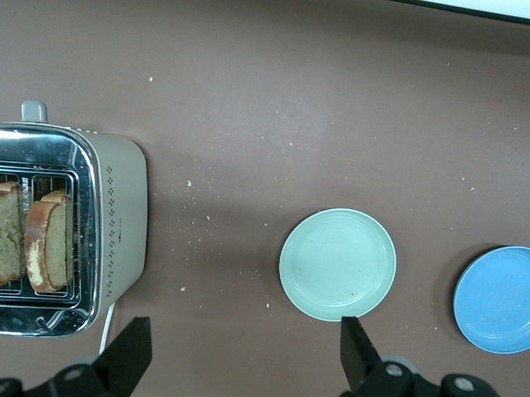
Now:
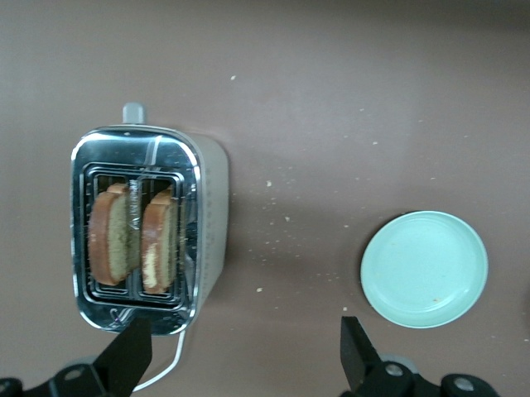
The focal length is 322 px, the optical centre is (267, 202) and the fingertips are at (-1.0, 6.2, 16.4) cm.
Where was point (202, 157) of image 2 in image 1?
[97, 155]
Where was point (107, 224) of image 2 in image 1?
out of view
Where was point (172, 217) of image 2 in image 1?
[67, 214]
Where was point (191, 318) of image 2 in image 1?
[92, 316]
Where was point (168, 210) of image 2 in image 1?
[59, 207]
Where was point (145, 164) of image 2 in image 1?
[37, 161]
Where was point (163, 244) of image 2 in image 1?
[51, 241]
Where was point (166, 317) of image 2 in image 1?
[64, 316]
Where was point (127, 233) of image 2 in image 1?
[20, 232]
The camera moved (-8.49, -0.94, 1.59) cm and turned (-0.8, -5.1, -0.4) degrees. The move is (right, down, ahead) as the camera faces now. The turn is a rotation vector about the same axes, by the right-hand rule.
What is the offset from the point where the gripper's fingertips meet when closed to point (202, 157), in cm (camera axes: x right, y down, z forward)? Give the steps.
In image 1: (97, 155)
Lens distortion: small
Corrected for the turn = (97, 155) rotated by (0.8, 5.1, 0.4) degrees = (132, 151)
Parallax in x = 132 - 202 = -70 px
Pixels from centre = 132 - 267 = -135 px
Depth = (focal length × move right - pixels from centre × move ahead) / parallax = (322 × (-8.49) - (-135) × 1.59) / (-70) = (-2733.78 - (-214.65)) / (-70) = -2519.13 / (-70) = 36.0 cm
Right of the camera = (x - centre x) × depth / focal length = (202 - 267) × 36.0 / 322 = -7.3 cm
Down from the camera = (y - centre y) × depth / focal length = (157 - 202) × 36.0 / 322 = -5.0 cm
From the fingertips = (right, down, depth) - fingertips = (-7.3, -5.0, 36.0) - (-1.0, 6.2, 16.4) = (-6.3, -11.2, 19.6) cm
Between the fingers? no
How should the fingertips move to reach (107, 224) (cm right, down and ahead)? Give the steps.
In image 1: out of view, so can't triangulate
Depth by eye ≈ 31.8 cm
Right of the camera ≈ -16.0 cm
Down from the camera ≈ 2.2 cm
From the fingertips = (right, down, depth) - fingertips = (-16.0, 2.2, 31.8) - (-1.0, 6.2, 16.4) = (-15.0, -4.0, 15.4) cm
Between the fingers? no
